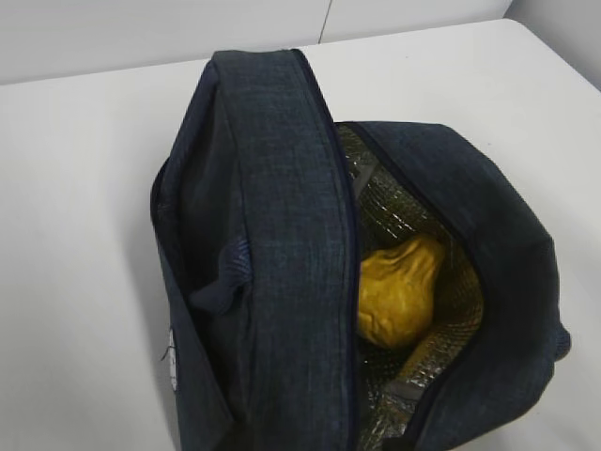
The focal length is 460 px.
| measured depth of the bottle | Not in the image. |
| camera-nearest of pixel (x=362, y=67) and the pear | The pear. |
